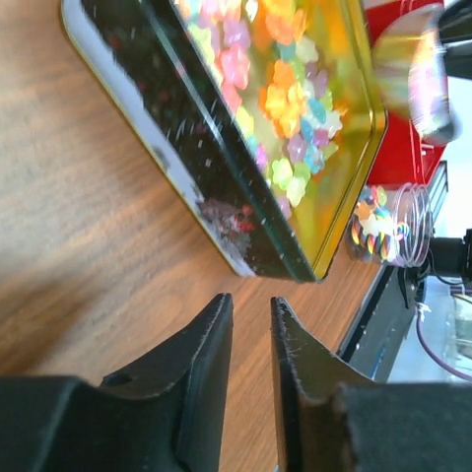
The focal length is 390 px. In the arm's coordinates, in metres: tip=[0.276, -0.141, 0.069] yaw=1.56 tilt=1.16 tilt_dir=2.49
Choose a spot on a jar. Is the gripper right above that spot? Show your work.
Jar: at (389, 231)
Spot straight below the gripper: (150, 289)
Error right in the image ~ 0.249 m
Error up in the image ~ 0.031 m
Image right, in the arm's axes = (cos(yaw), sin(yaw)) = (cos(1.56), sin(1.56)) = (0.011, 1.000)
Image up, in the arm's axes = (-sin(yaw), cos(yaw)) = (-1.000, 0.011)
Move = error right * image right + error up * image up = 0.249 * (0.011, 1.000) + 0.031 * (-1.000, 0.011) = (-0.028, 0.249) m
Goal = tip + move = (0.276, -0.141) + (-0.028, 0.249) = (0.248, 0.108) m
Length of the move = sqrt((-0.028)**2 + 0.249**2) = 0.251 m
Lined up (within 0.02 m)? 0.251 >= 0.02, so no
